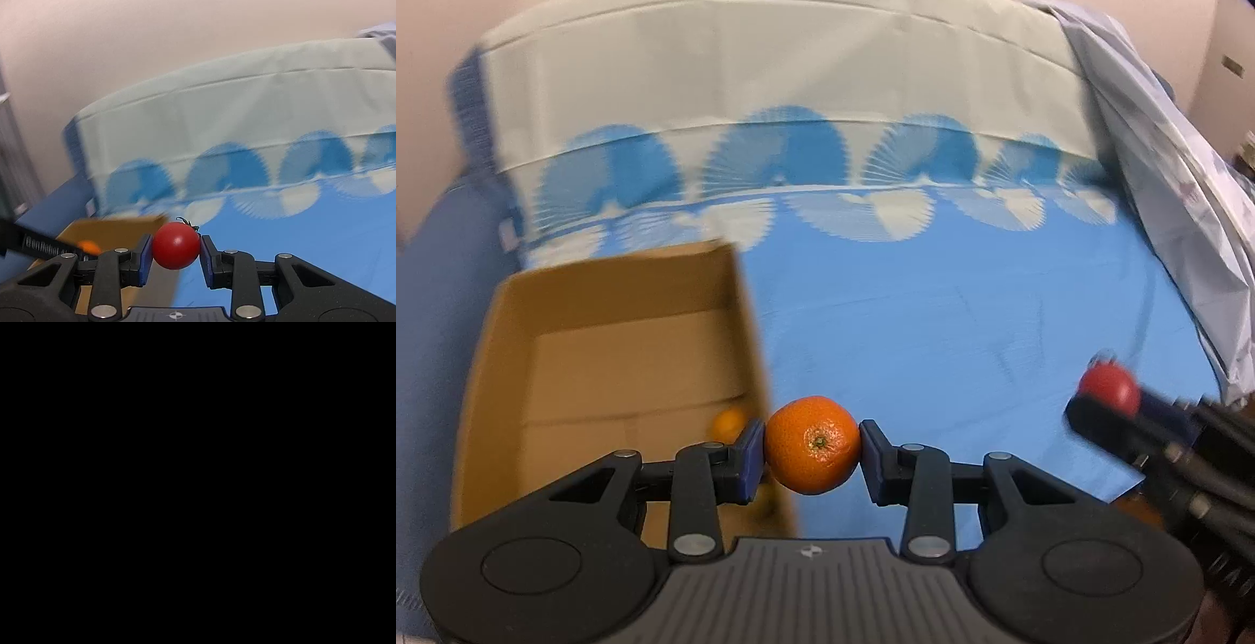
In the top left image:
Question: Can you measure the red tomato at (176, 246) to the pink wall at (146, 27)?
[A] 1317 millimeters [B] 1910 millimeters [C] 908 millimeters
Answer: C

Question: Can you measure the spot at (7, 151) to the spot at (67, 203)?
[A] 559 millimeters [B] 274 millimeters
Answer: A

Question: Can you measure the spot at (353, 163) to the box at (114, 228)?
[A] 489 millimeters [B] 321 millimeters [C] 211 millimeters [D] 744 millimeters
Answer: D

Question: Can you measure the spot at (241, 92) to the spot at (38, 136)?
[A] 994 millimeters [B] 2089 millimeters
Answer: A

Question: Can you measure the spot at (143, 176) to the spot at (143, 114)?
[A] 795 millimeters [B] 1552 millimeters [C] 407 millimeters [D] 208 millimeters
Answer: D

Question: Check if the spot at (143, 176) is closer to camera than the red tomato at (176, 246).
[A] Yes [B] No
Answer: B

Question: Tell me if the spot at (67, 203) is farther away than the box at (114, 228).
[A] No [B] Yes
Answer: B

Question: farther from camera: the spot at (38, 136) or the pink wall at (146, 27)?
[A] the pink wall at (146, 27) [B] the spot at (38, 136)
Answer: B

